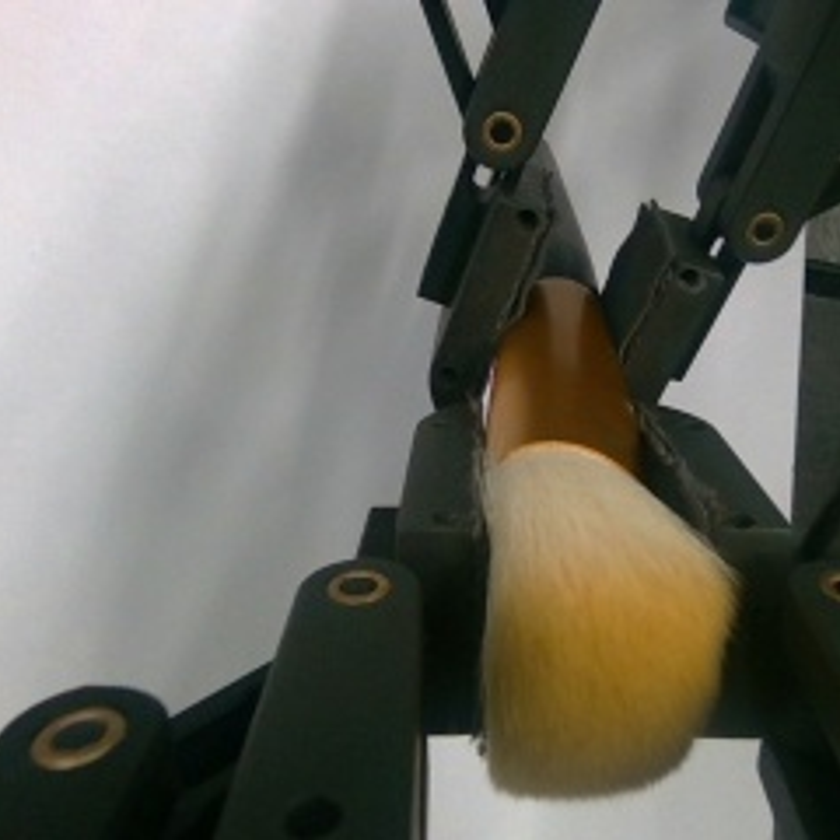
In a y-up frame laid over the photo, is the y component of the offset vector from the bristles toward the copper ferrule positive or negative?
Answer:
Positive.
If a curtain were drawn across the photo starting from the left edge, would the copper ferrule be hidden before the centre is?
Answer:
No.
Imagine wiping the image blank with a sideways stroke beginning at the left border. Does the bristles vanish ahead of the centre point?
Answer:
No.
